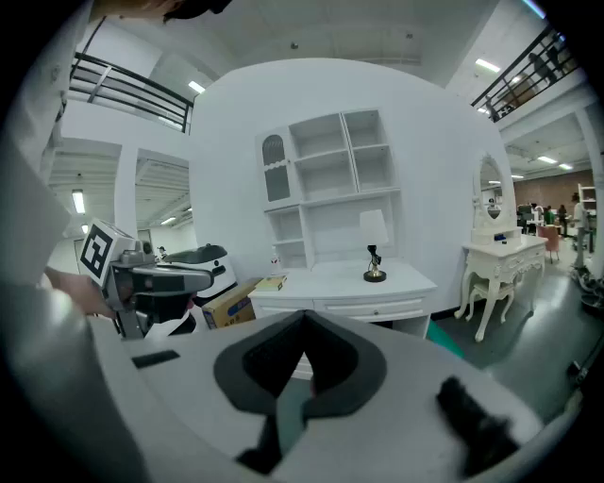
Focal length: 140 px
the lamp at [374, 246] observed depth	73.8 cm
